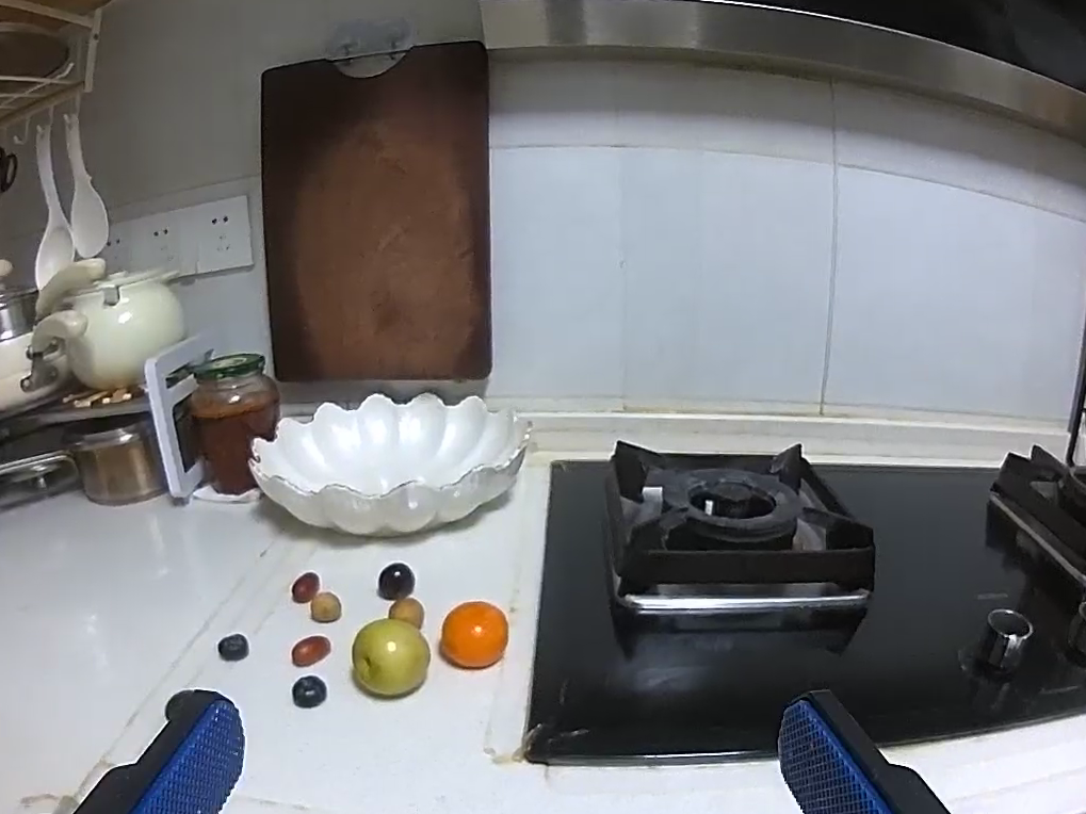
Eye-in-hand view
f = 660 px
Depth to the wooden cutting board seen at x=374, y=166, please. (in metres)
Roughly 0.654 m.

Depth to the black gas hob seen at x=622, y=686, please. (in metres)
Roughly 0.393 m.

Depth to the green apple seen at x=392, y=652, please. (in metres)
Roughly 0.383 m.

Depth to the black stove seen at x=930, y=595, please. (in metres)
Roughly 0.457 m.

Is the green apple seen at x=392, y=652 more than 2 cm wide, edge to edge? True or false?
True

